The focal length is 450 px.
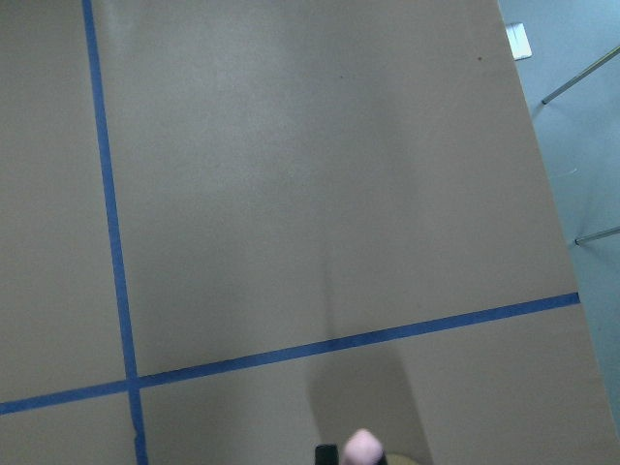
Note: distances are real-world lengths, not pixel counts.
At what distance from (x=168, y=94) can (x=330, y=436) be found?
344mm

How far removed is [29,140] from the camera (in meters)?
0.425

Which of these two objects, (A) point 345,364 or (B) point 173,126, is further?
(B) point 173,126

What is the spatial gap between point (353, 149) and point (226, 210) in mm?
130

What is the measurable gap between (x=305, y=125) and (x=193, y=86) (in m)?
0.114

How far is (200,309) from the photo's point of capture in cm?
39.8

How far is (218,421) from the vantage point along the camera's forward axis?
38.4 cm

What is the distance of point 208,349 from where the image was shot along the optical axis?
1.289 ft

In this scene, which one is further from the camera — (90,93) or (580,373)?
(90,93)

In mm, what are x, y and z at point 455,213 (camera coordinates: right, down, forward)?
(130, -16, 404)

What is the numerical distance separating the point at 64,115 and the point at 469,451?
1.560 ft

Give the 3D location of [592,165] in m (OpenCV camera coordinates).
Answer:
(0.804, -0.188, 1.278)

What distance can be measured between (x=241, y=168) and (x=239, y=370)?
0.182 meters

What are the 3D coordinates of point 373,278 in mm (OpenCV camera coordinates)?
(55, 42, 398)

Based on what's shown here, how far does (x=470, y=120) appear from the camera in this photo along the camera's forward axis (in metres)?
0.415

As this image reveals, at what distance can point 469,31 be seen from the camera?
0.427 meters

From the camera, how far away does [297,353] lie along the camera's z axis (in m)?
0.390

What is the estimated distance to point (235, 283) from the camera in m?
0.400

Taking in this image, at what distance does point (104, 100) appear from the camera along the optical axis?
42.8cm

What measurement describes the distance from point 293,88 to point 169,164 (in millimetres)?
136

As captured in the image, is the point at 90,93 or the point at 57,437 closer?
the point at 57,437
